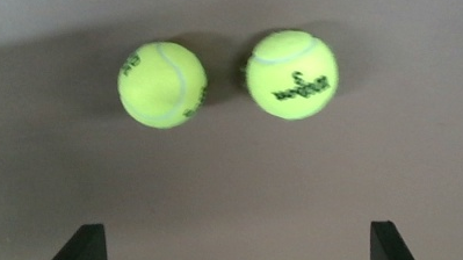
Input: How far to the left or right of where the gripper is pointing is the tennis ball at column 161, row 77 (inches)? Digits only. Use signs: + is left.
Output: +2.6
